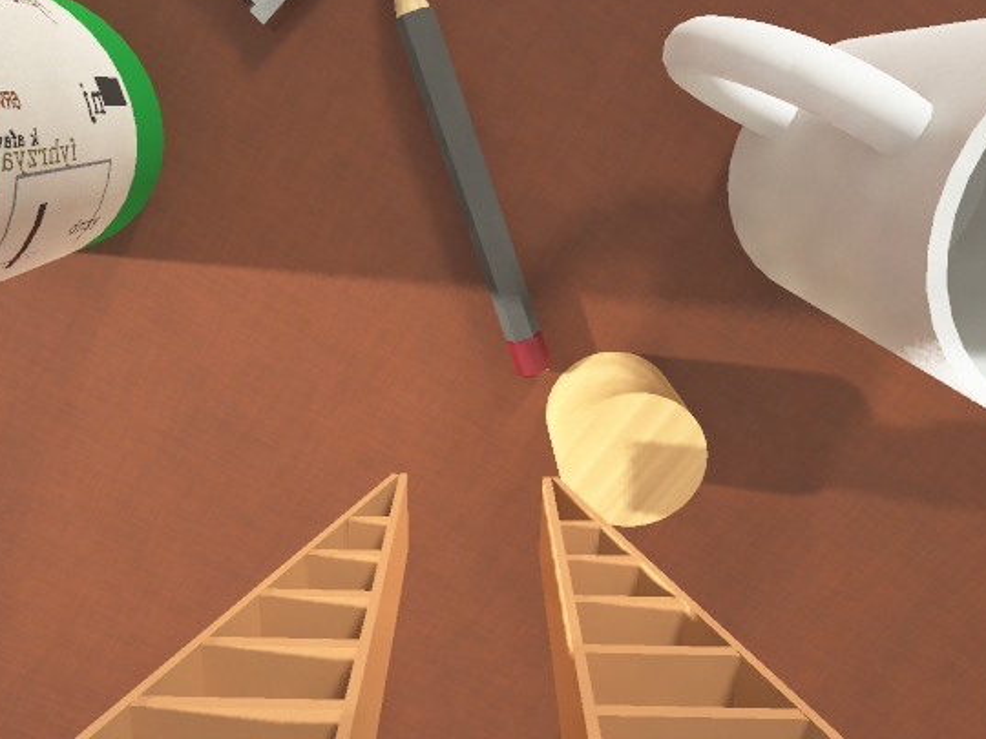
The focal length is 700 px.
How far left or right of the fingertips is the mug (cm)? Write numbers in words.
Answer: Seven centimetres to the right
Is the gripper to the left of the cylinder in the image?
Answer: Yes
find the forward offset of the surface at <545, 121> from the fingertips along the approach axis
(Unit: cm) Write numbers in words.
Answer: Five centimetres
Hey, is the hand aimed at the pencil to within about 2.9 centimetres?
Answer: No
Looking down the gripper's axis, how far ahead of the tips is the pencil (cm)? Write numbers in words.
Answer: Five centimetres
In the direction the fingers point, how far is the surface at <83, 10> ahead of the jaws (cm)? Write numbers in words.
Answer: Five centimetres
